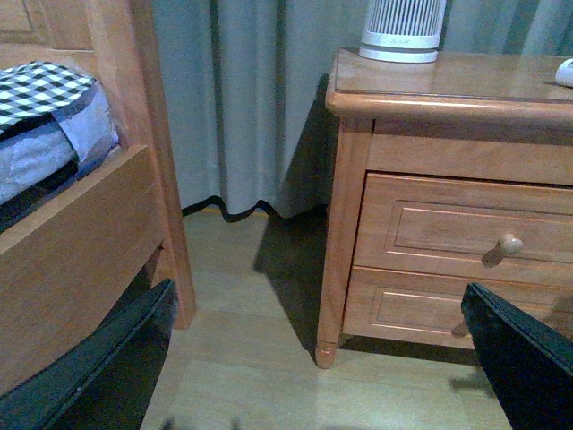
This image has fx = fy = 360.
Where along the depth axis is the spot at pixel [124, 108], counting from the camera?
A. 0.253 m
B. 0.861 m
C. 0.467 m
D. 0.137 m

C.

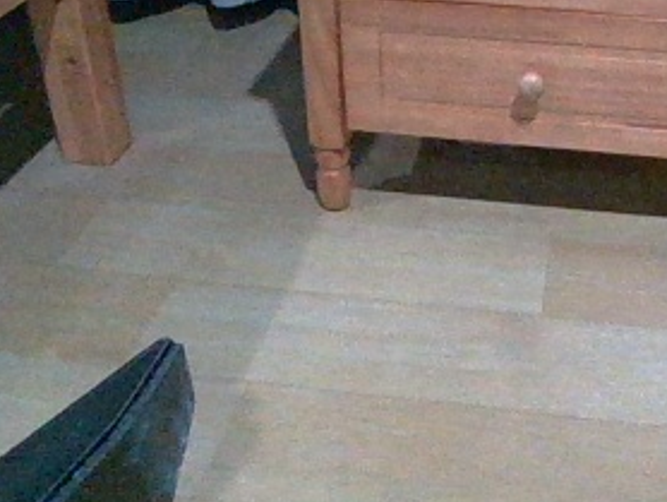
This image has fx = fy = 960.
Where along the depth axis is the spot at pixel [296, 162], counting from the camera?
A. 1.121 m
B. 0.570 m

A.

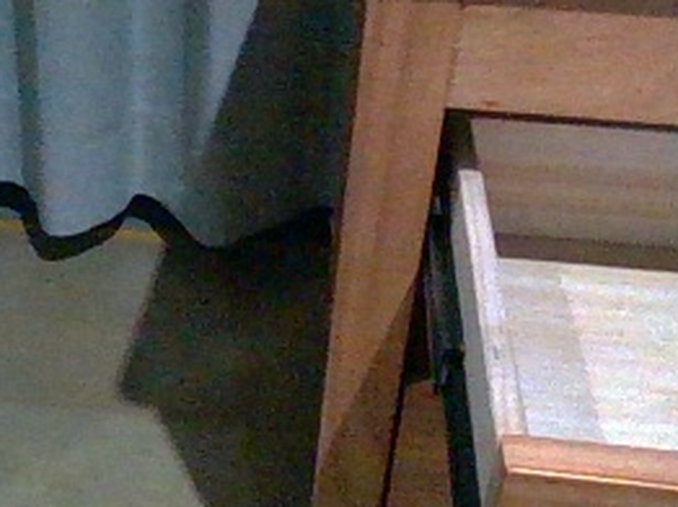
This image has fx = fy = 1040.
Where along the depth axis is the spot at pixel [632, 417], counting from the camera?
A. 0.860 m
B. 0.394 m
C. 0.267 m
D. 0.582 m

B.

